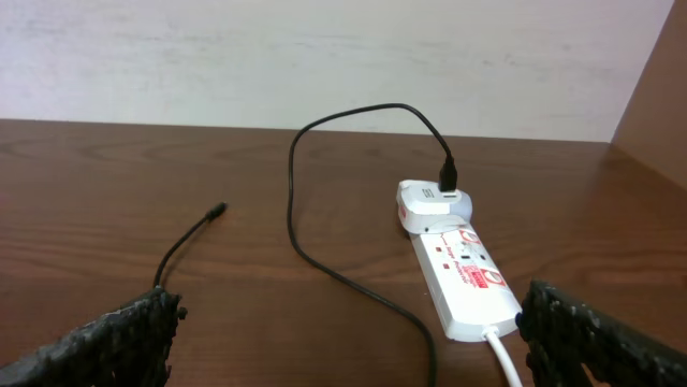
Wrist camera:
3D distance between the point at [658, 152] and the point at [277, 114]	0.623 m
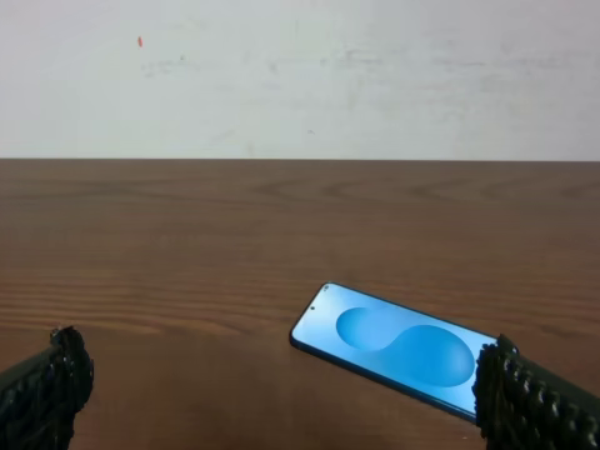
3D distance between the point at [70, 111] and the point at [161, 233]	0.286 m
